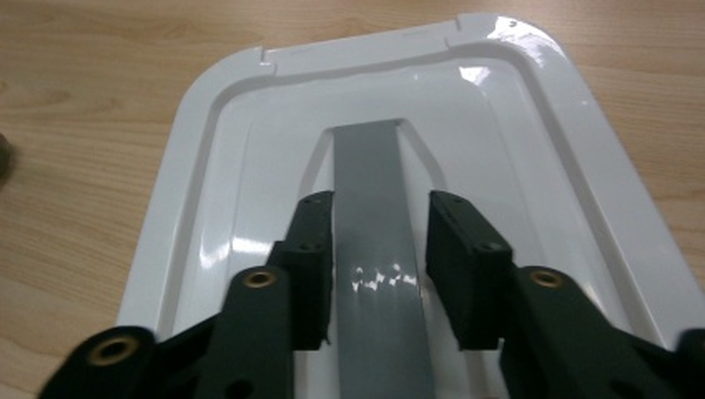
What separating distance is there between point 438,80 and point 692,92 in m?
0.095

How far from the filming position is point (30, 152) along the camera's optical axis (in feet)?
0.595

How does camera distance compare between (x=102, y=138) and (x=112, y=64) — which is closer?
(x=102, y=138)

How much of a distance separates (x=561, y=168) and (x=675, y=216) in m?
0.037

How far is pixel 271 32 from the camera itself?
0.654ft

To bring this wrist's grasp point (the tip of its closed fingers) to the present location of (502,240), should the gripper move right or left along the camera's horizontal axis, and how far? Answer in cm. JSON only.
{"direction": "right", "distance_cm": 2.2}

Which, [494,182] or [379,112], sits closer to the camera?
[494,182]

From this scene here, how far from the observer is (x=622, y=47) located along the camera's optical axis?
15.4 centimetres

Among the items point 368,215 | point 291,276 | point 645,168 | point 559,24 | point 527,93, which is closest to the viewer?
point 291,276

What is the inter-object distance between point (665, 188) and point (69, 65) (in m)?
0.300

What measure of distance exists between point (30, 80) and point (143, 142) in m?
0.107

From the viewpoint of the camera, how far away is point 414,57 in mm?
161

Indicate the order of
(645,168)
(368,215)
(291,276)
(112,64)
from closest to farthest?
1. (291,276)
2. (368,215)
3. (645,168)
4. (112,64)

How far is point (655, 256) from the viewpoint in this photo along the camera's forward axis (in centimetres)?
10.6

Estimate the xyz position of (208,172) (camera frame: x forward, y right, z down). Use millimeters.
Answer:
(149, -59, -11)

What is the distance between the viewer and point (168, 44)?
0.686 ft

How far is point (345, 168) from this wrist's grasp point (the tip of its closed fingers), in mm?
22

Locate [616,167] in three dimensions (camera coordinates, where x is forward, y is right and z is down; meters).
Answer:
(0.122, 0.090, -0.011)

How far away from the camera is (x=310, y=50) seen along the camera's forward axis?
0.173 metres

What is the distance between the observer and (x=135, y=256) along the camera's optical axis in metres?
0.130

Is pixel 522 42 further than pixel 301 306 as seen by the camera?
Yes

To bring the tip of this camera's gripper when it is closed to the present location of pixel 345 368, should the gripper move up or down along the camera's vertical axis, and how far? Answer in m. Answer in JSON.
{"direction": "down", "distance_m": 0.033}

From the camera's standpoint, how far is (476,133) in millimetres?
140

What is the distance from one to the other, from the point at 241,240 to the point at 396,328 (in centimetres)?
7.1

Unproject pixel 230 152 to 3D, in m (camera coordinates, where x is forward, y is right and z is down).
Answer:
(0.153, -0.051, -0.020)

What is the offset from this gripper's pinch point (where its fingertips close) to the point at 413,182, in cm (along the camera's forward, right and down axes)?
(1.0, 1.2, -1.2)

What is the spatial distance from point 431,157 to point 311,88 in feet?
0.216
